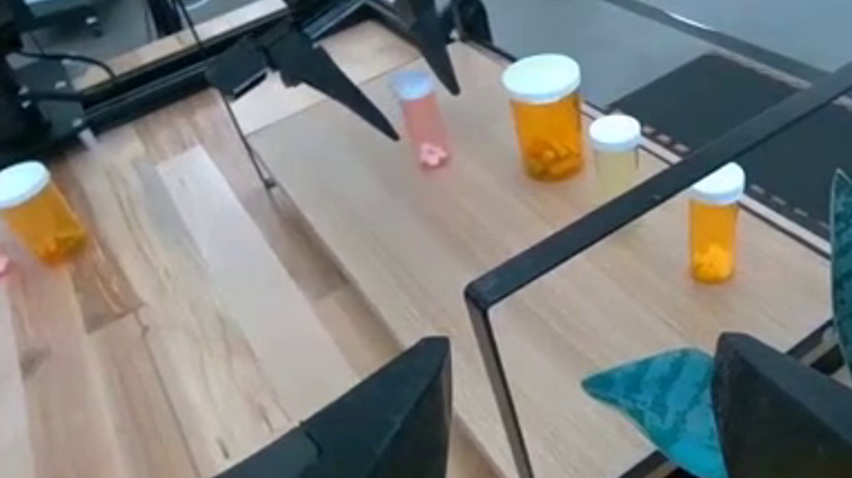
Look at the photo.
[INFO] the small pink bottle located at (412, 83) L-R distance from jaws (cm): 8 left
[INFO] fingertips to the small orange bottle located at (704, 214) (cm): 25
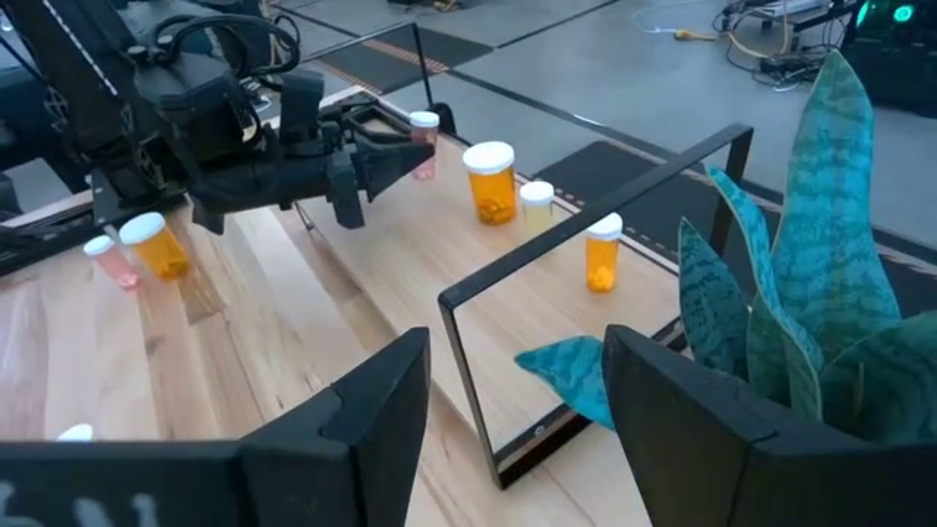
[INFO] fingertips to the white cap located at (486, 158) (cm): 32
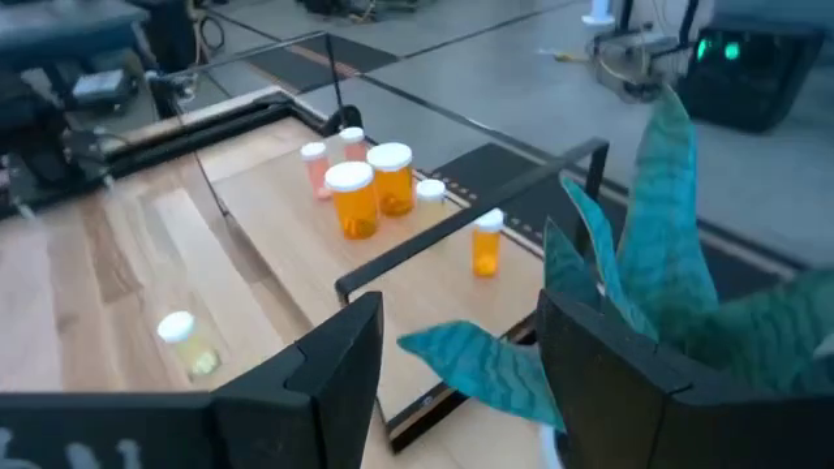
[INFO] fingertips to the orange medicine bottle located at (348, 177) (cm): 30
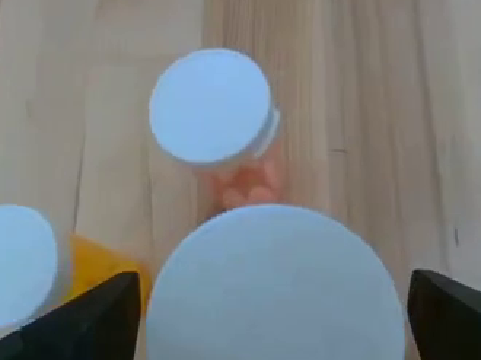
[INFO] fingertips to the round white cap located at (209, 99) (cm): 5
